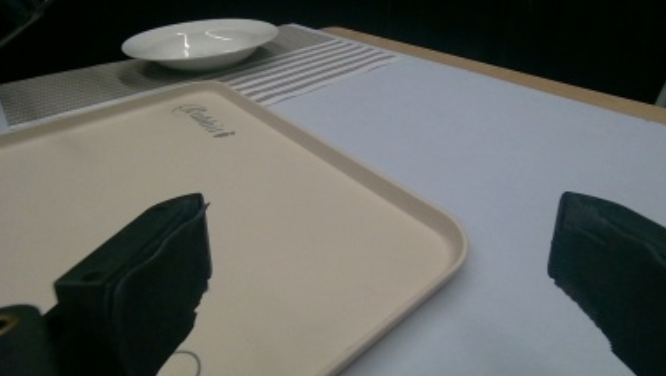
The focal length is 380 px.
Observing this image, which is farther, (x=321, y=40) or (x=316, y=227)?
(x=321, y=40)

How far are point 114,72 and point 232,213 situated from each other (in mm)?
392

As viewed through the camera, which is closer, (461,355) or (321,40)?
(461,355)

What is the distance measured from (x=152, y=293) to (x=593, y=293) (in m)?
0.086

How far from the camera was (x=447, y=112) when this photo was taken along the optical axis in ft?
1.295

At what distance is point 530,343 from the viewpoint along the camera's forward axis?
18.4 centimetres

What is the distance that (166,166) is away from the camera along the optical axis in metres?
0.323

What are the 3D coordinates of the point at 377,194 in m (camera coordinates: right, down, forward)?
(0.033, 0.004, 0.278)

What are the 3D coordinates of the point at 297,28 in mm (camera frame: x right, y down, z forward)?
(-65, -293, 693)

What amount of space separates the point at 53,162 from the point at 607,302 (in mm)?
396

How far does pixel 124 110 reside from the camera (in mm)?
412

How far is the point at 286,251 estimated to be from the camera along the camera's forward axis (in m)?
0.237

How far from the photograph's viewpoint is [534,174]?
11.79 inches

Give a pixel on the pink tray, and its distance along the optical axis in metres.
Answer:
(239, 227), 0.258 metres

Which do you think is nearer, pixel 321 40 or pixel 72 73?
pixel 72 73

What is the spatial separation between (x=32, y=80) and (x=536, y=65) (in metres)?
1.479

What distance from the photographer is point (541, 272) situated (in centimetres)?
22.0

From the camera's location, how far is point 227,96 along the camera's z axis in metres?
0.432
